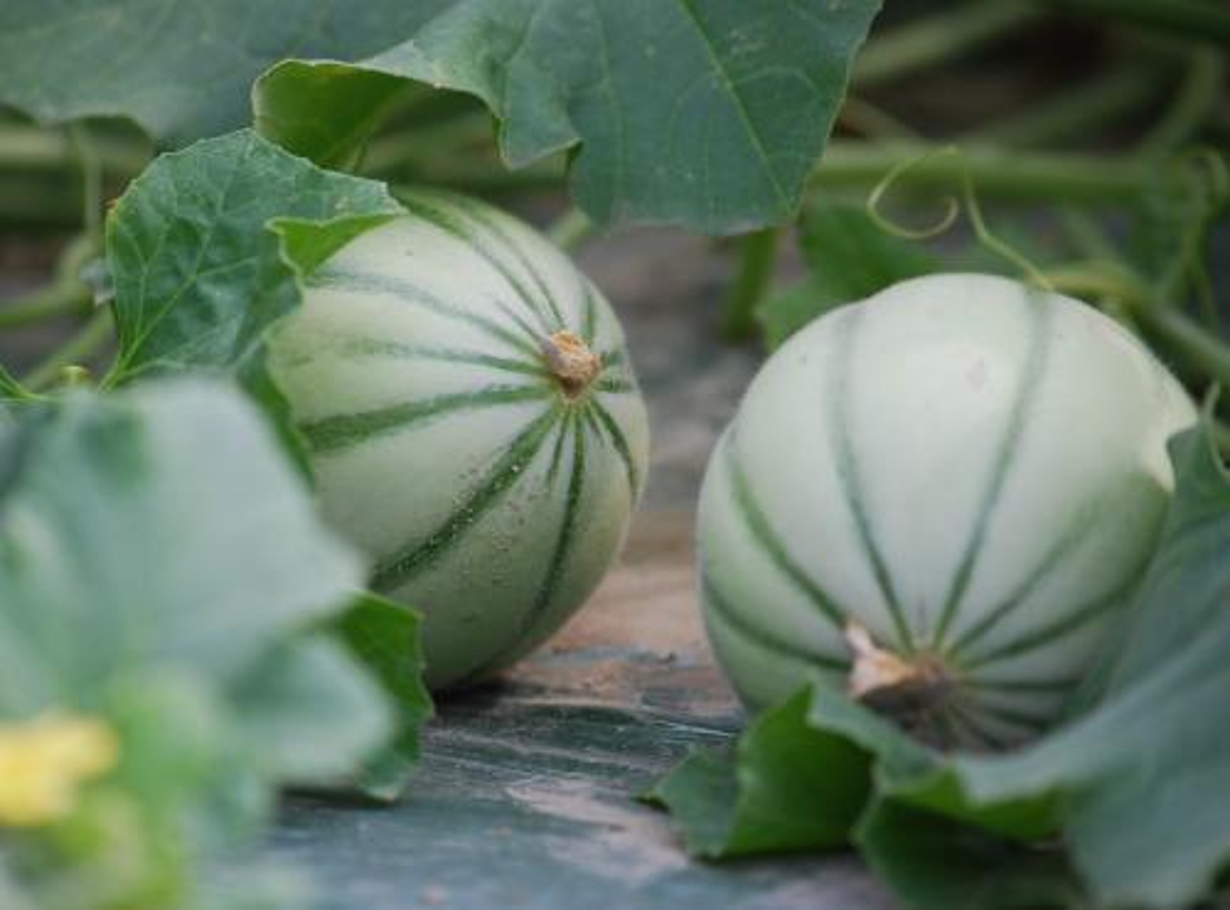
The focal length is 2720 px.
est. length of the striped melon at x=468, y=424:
12.7 cm.
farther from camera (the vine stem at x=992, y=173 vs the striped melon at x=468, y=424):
The vine stem.
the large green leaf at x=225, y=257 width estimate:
8.5 cm.
